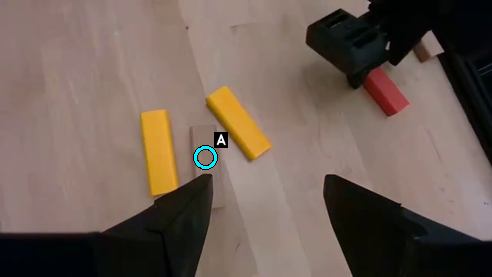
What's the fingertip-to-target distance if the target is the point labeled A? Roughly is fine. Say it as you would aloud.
Five inches
